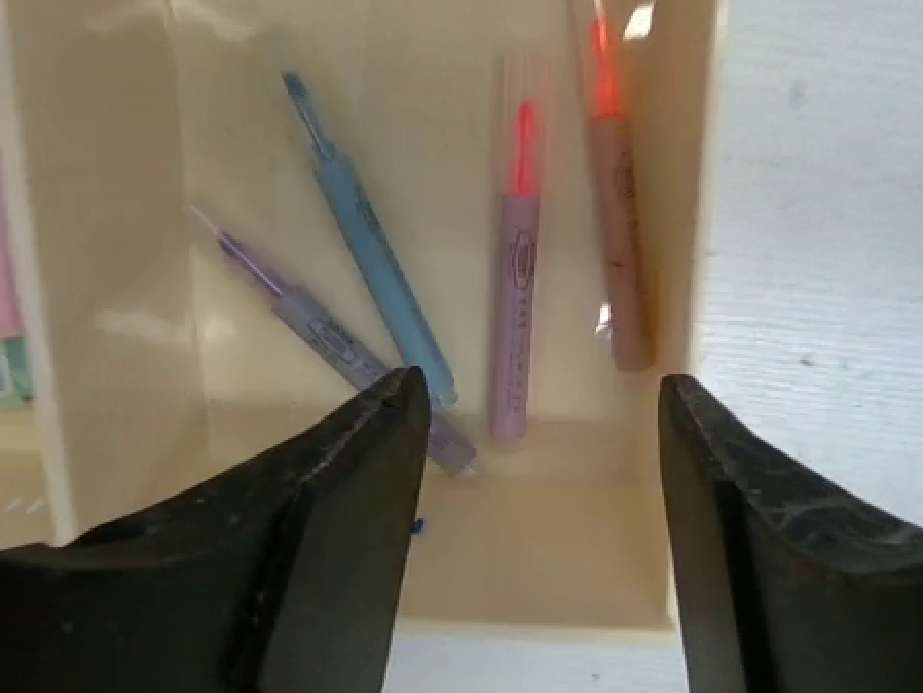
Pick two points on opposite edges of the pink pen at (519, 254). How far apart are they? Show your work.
Actual size ~ 11.8 cm
Endpoints: (513, 441), (527, 53)
Apparent size = sqrt((527 - 513)**2 + (441 - 53)**2) = 388 px
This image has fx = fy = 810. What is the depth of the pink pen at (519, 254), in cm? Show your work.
Distance = focal length * actual size / apparent size = 810 * 11.8 / 388 = 24.6 cm
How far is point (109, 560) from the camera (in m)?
0.060
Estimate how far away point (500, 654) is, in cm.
28.3
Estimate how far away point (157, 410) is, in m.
0.229
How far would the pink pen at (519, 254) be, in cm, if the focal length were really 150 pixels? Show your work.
Distance = focal length * actual size / apparent size = 150 * 11.8 / 388 = 4.6 cm
